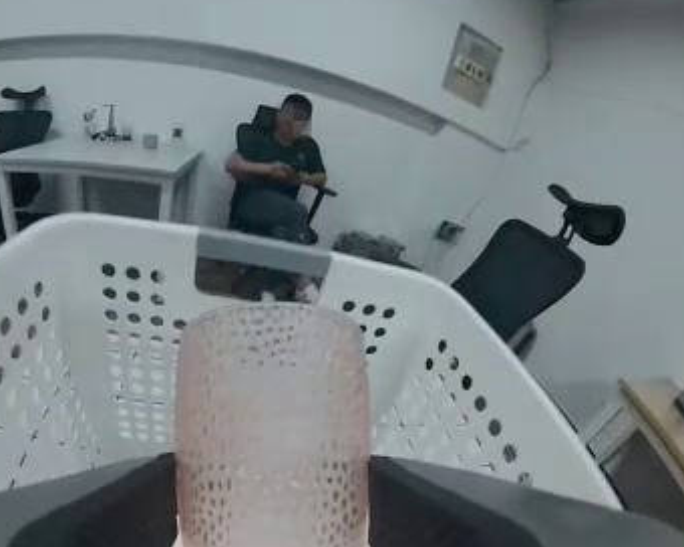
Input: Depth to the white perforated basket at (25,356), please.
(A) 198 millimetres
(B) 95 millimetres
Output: B
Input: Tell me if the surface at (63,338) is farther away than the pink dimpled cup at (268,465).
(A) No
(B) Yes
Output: B
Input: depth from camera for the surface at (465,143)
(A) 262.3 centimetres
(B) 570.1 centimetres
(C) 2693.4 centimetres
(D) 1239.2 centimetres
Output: A
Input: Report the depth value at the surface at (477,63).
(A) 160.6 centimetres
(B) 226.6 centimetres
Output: B
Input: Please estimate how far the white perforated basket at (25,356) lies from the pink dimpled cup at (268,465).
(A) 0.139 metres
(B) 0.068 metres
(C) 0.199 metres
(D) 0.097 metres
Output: A
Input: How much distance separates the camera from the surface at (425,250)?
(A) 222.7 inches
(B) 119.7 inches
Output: B
